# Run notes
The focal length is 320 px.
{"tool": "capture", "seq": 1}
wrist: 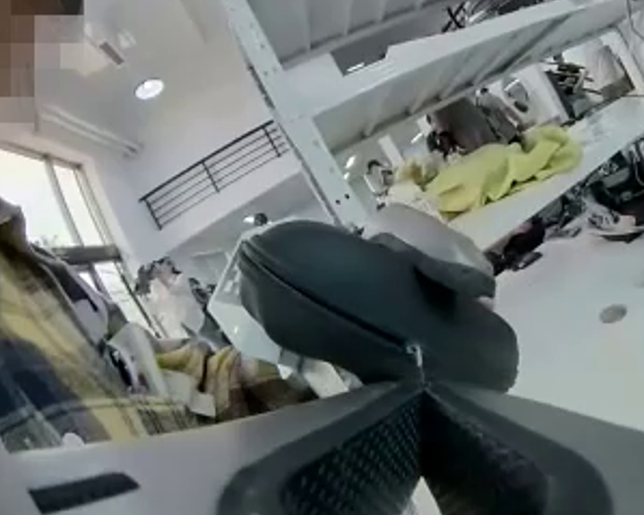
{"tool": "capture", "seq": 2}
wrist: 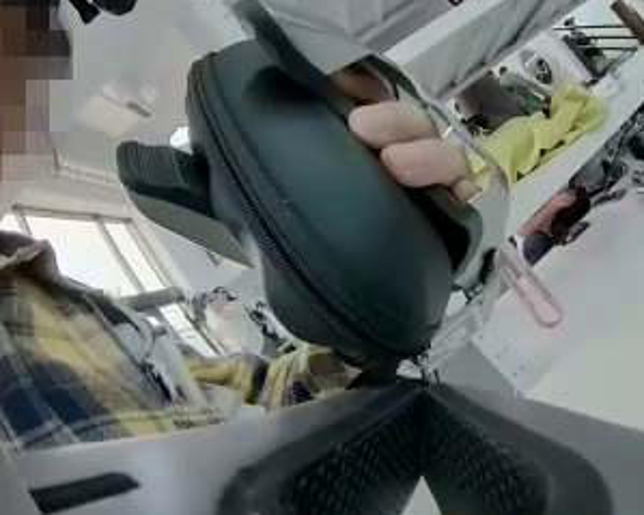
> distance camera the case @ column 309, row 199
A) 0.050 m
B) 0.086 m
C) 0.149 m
B) 0.086 m
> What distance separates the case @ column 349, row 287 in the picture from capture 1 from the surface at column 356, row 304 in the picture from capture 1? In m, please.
0.006 m
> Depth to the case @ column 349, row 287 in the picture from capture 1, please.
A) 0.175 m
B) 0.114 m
B) 0.114 m
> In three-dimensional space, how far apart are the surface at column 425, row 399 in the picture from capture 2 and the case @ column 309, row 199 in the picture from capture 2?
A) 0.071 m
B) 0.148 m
A) 0.071 m
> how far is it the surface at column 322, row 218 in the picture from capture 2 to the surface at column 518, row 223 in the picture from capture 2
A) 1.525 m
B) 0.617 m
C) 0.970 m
B) 0.617 m
